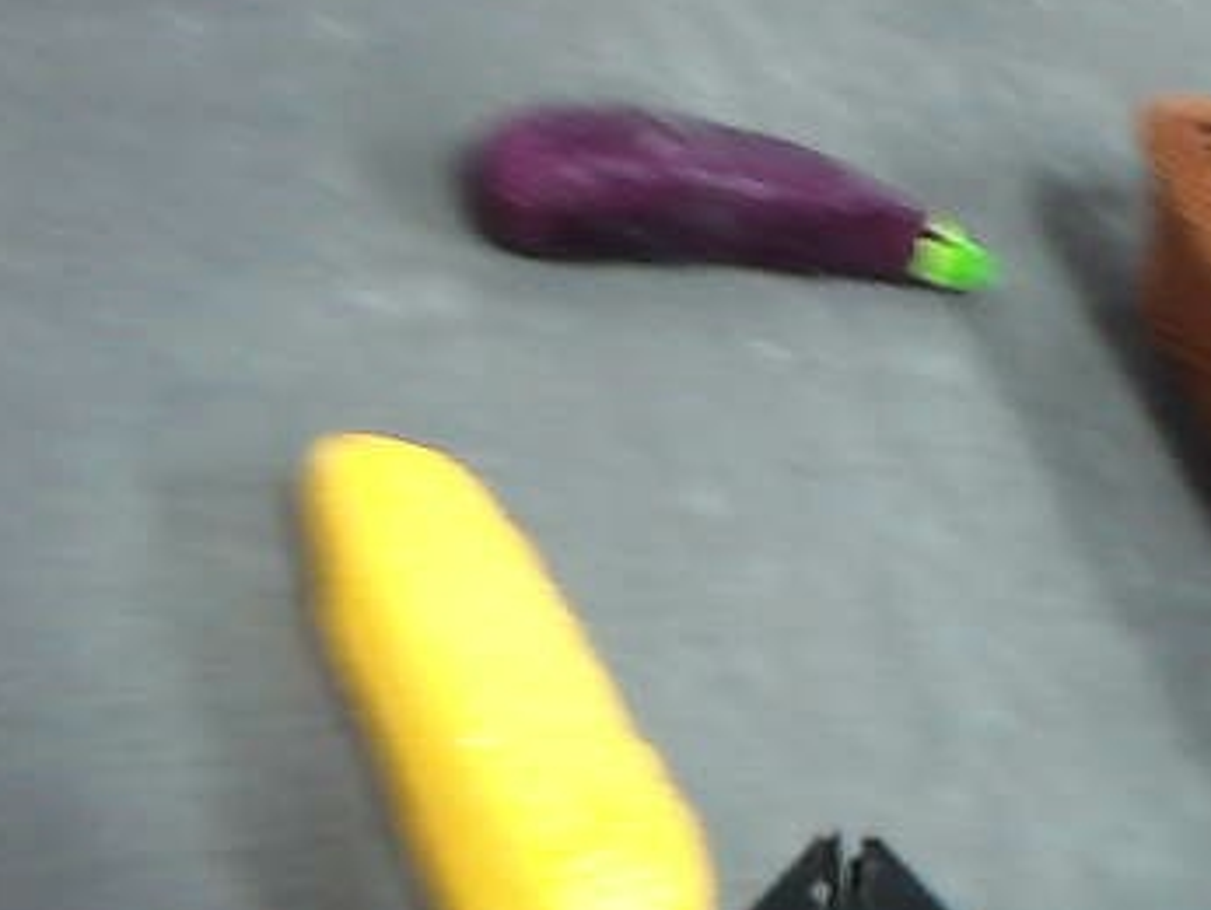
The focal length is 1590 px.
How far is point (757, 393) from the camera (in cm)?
44.1
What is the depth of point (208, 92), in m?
0.423
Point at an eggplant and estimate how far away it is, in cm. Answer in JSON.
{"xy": [575, 183], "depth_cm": 42.0}
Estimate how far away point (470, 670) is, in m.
0.293
